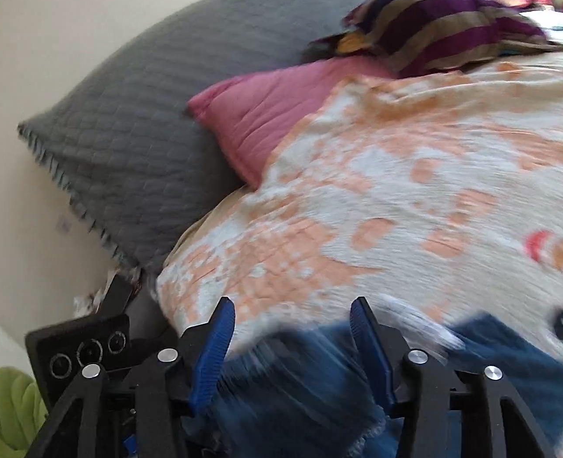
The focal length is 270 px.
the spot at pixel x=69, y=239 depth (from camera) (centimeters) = 72.8
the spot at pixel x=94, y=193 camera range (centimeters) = 57.6
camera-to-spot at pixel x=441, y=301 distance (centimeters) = 19.1
